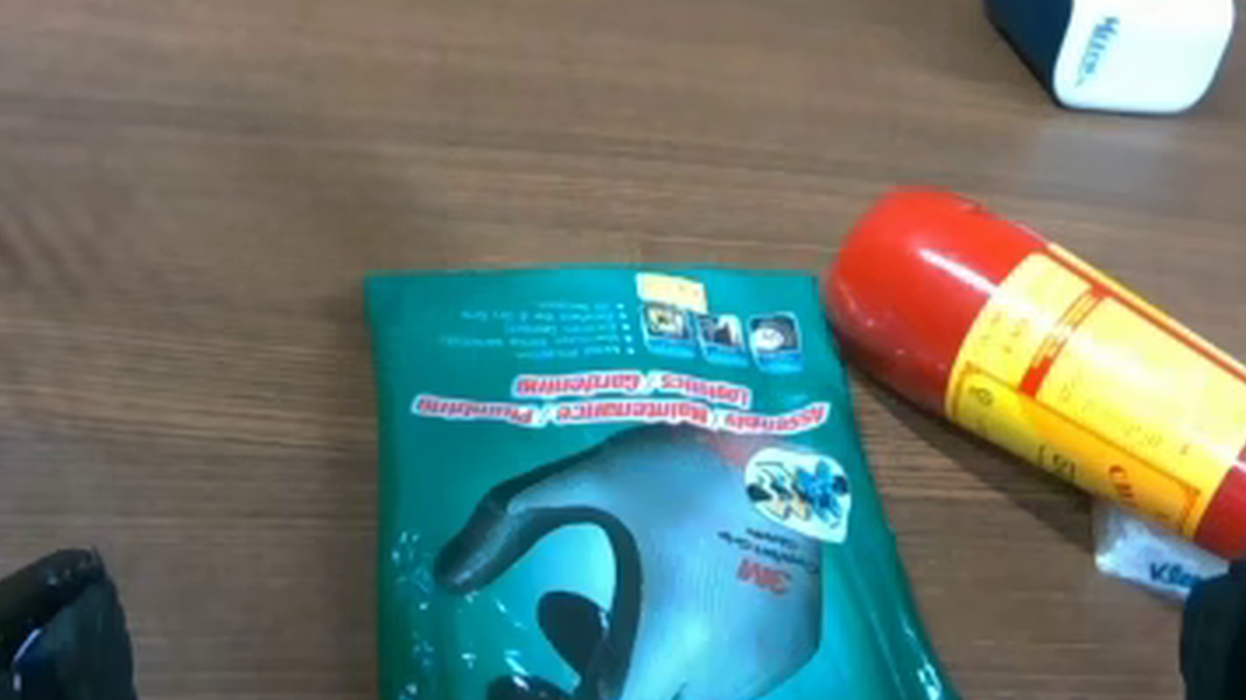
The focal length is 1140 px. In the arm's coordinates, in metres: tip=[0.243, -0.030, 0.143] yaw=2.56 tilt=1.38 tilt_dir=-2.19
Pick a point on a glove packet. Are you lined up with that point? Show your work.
Glove packet: at (659, 673)
Spot straight below the gripper: below the picture
Gap right in the picture ≈ 0.026 m
Gap up in the picture ≈ 0.079 m
Picture right, in the arm's axes = (cos(yaw), sin(yaw)) = (cos(2.56), sin(2.56)) = (-0.836, 0.549)
Picture up, in the arm's axes = (-sin(yaw), cos(yaw)) = (-0.549, -0.836)
Move = gap right × picture right + gap up × picture up = 0.026 × (-0.836, 0.549) + 0.079 × (-0.549, -0.836) = (-0.065, -0.052) m
New position = tip + move = (0.243, -0.030) + (-0.065, -0.052) = (0.178, -0.082) m
Distance to move = √((-0.065)² + (-0.052)²) = 0.083 m
Lined up (within 0.02 m)? 0.083 ≥ 0.02, so no
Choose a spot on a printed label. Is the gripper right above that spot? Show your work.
Printed label: at (1086, 386)
Spot straight below the gripper: below the picture
Gap right in the picture ≈ 0.132 m
Gap up in the picture ≈ 0.155 m
Picture right, in the arm's axes = (cos(yaw), sin(yaw)) = (cos(2.56), sin(2.56)) = (-0.836, 0.549)
Picture up, in the arm's axes = (-sin(yaw), cos(yaw)) = (-0.549, -0.836)
Move = gap right × picture right + gap up × picture up = 0.132 × (-0.836, 0.549) + 0.155 × (-0.549, -0.836) = (-0.195, -0.057) m
New position = tip + move = (0.243, -0.030) + (-0.195, -0.057) = (0.048, -0.087) m
Distance to move = √((-0.195)² + (-0.057)²) = 0.203 m
Lined up (within 0.02 m)? 0.203 ≥ 0.02, so no
